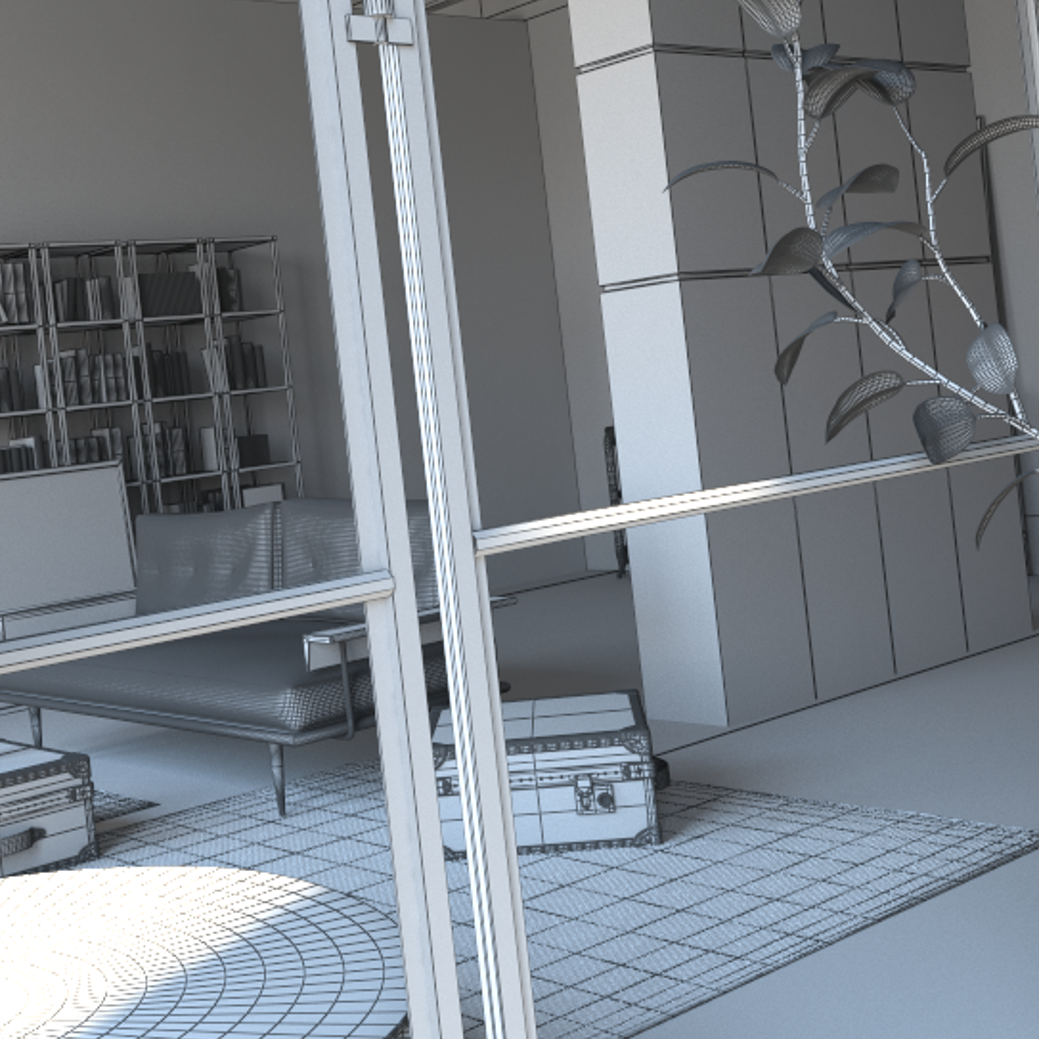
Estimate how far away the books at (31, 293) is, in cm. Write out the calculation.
Edge pixels: (30, 264), (32, 323)
Actual span ≈ 30.2 cm
Span in the image = sqrt((32 - 30)^2 + (323 - 264)^2) = 59 px
Focal length ≈ 1700 px
Depth = focal length * actual span / span in the image = 1700 * 30.2 / 59 = 870.2 cm
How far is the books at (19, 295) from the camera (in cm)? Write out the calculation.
Edge pixels: (18, 261), (23, 322)
Actual span ≈ 31.3 cm
Span in the image = sqrt((23 - 18)^2 + (322 - 261)^2) = 61 px
Depth = focal length * actual span / span in the image = 1700 * 31.3 / 61 = 872.3 cm
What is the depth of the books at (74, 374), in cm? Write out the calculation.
Edge pixels: (73, 349), (79, 404)
Actual span ≈ 28.9 cm
Span in the image = sqrt((79 - 73)^2 + (404 - 349)^2) = 55 px
Depth = focal length * actual span / span in the image = 1700 * 28.9 / 55 = 893.3 cm
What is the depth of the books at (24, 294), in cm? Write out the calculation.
Edge pixels: (21, 260), (29, 322)
Actual span ≈ 31.8 cm
Span in the image = sqrt((29 - 21)^2 + (322 - 260)^2) = 63 px
Depth = focal length * actual span / span in the image = 1700 * 31.8 / 63 = 858.1 cm
